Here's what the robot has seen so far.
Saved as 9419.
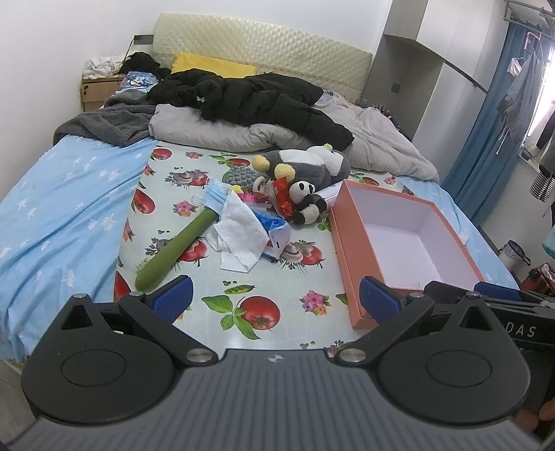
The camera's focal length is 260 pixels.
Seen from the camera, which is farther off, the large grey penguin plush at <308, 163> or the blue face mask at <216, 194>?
The large grey penguin plush
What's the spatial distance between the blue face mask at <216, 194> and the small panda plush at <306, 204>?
0.217 metres
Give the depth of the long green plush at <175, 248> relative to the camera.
0.463 metres
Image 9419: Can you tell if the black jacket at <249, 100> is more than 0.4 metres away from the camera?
Yes
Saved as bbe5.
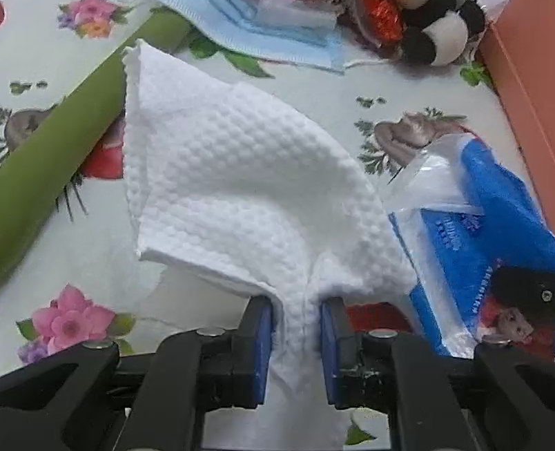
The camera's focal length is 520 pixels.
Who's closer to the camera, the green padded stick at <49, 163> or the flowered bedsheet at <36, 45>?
The green padded stick
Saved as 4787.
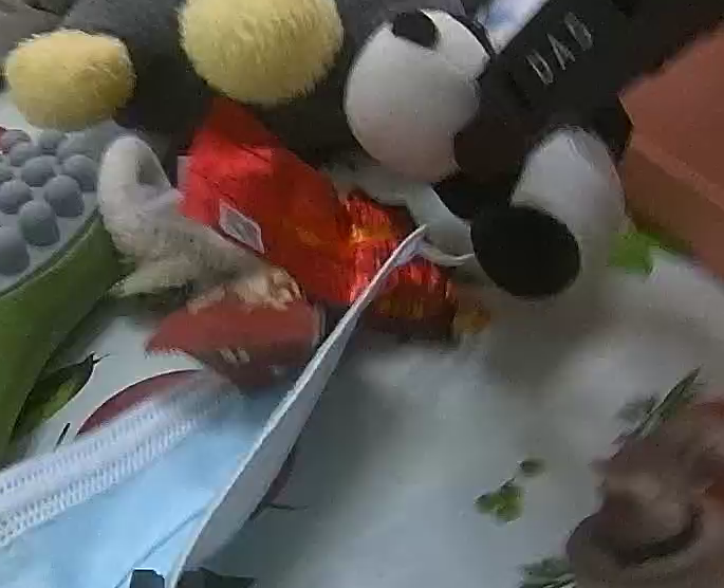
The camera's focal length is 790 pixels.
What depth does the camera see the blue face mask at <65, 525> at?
0.173 metres
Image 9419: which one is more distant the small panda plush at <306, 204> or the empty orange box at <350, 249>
The small panda plush
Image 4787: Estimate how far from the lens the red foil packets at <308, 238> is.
0.257 metres
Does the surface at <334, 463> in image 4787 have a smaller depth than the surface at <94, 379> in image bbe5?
No
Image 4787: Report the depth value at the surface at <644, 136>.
0.323 metres
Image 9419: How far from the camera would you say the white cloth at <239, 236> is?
0.530 metres
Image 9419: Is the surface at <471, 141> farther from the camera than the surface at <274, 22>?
Yes
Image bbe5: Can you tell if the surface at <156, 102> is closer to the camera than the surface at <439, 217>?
Yes
